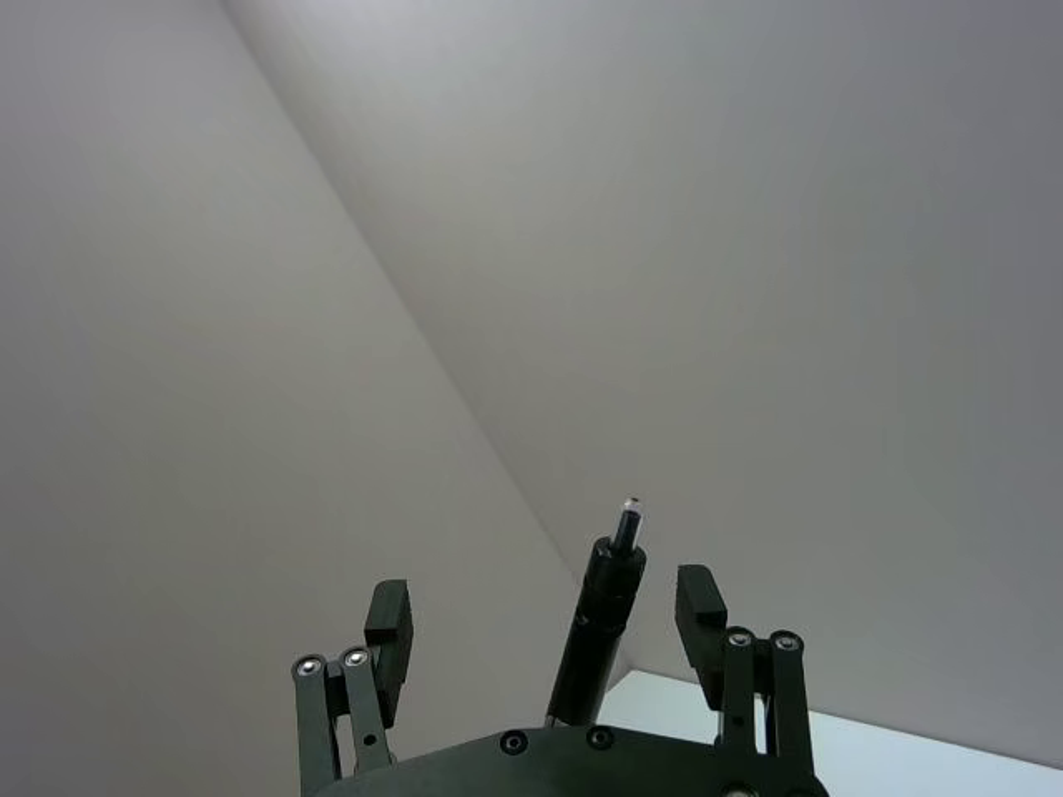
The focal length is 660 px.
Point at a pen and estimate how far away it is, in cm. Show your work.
Position in the image: (602, 623)
Edge pixels: (576, 608), (627, 622)
Size in the image = sqrt((627 - 576)^2 + (622 - 608)^2) = 53 px
Actual size: about 1.2 cm
Distance from the camera = focal length * actual size / size in the image = 660 * 1.2 / 53 = 14.9 cm
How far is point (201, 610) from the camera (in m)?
0.600
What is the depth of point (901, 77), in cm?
29.6
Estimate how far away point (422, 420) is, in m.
0.749
